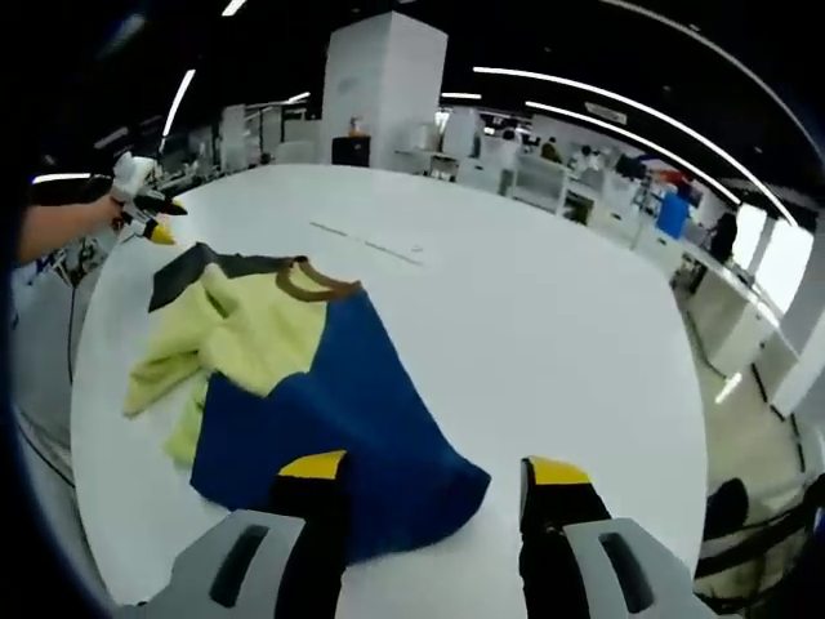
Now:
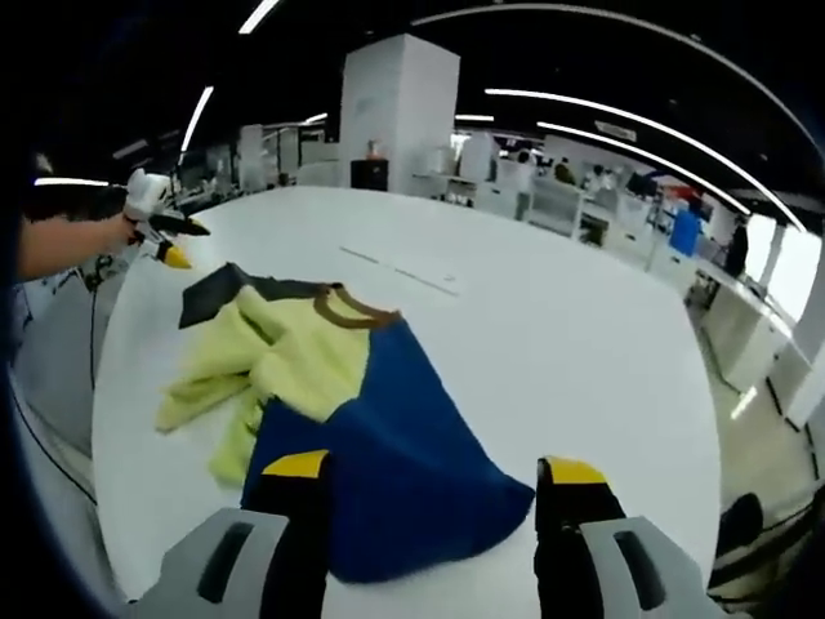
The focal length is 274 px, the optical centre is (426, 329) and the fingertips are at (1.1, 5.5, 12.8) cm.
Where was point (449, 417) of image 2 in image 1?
[405, 393]
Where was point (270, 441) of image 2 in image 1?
[214, 418]
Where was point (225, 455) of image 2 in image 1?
[179, 435]
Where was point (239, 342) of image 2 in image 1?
[199, 321]
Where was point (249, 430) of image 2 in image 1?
[198, 407]
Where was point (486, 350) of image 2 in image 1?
[450, 321]
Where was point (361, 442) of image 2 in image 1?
[305, 420]
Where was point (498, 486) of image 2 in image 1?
[453, 470]
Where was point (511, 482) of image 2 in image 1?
[466, 466]
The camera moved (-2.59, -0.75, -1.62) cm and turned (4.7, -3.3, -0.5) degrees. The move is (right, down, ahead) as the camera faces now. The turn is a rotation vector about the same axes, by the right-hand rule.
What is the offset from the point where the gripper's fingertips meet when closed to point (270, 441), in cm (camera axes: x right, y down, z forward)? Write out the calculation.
Match in image 1: (214, 418)
Lens distortion: too large to triangulate
Estimated depth ~ 15.2 cm
Right of the camera ~ -10.6 cm
Down from the camera ~ 7.6 cm
From the fingertips = (right, down, depth) - fingertips = (-10.6, 7.6, 15.2) - (1.1, 5.5, 12.8) = (-11.7, 2.1, 2.4) cm
Would closing now pinch that exact spot? no
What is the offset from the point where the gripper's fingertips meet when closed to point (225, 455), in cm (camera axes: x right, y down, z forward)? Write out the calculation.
Match in image 1: (179, 435)
Lens distortion: too large to triangulate
Estimated depth ~ 16.1 cm
Right of the camera ~ -16.4 cm
Down from the camera ~ 10.3 cm
From the fingertips = (right, down, depth) - fingertips = (-16.4, 10.3, 16.1) - (1.1, 5.5, 12.8) = (-17.5, 4.8, 3.3) cm
Would closing now pinch that exact spot? no
